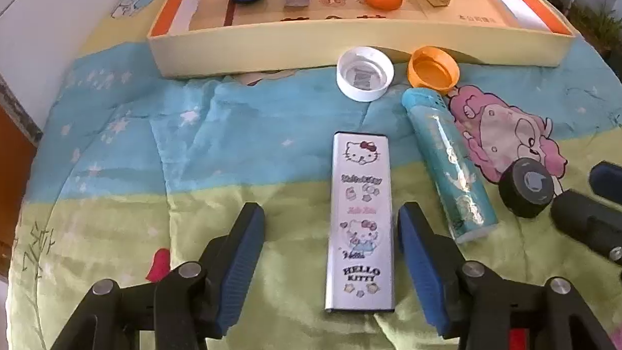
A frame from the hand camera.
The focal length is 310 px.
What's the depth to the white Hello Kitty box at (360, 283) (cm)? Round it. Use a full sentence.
In camera coordinates, the white Hello Kitty box at (360, 283) has a depth of 10 cm.
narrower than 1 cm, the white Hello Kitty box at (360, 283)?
Nope.
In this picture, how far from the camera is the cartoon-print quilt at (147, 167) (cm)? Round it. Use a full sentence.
In this image, the depth of the cartoon-print quilt is roughly 13 cm.
